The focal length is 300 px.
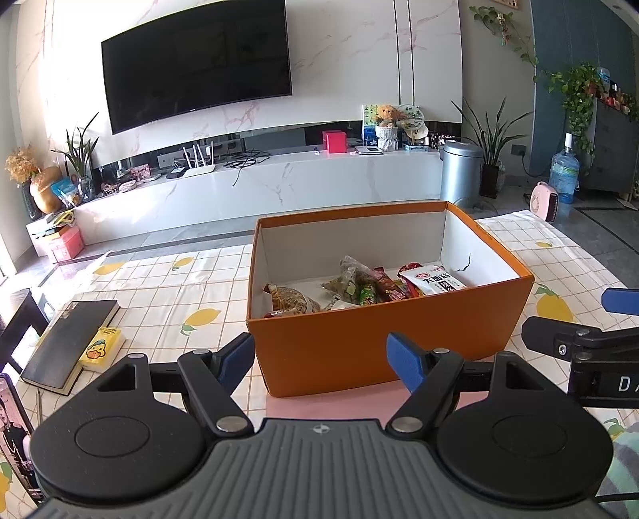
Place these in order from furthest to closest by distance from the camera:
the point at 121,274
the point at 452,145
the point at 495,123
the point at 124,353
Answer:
the point at 495,123
the point at 452,145
the point at 121,274
the point at 124,353

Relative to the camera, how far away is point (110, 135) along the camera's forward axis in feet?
4.930

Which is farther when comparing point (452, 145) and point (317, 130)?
point (317, 130)

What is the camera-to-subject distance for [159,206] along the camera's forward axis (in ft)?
5.246

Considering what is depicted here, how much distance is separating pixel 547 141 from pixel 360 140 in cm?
170.1

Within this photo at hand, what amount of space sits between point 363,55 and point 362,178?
80.2cm

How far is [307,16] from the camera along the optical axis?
4.262 ft

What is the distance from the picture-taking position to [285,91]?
1486mm

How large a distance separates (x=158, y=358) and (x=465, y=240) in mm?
456

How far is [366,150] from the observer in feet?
5.470

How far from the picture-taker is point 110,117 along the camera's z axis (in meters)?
1.365

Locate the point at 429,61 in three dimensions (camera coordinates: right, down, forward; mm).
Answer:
(703, -1340, 1507)

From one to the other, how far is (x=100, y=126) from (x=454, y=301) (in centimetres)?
224.1

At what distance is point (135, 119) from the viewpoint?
4.668 feet

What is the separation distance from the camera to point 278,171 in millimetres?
1608

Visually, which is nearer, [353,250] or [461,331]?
[461,331]

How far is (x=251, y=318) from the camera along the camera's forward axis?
245 mm

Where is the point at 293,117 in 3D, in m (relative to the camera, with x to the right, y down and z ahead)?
(-0.171, -0.918, 1.669)

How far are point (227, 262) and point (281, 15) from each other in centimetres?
155.7

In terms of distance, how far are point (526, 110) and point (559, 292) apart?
7.265 feet

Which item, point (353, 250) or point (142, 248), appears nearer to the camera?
point (353, 250)

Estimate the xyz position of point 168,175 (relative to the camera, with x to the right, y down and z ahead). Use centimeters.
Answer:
(-95.0, -57.3, 162.0)

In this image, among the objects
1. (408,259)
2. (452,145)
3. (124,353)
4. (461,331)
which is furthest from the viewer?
(452,145)
